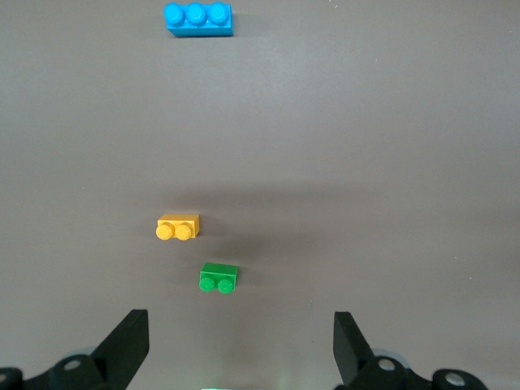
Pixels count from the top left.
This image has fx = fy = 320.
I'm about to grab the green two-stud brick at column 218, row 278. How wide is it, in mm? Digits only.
65
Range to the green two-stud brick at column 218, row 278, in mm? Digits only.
543
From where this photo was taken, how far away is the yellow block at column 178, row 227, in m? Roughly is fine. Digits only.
0.51
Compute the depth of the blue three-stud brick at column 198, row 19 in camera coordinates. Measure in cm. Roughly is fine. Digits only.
45
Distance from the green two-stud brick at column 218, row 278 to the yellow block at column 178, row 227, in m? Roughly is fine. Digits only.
0.11
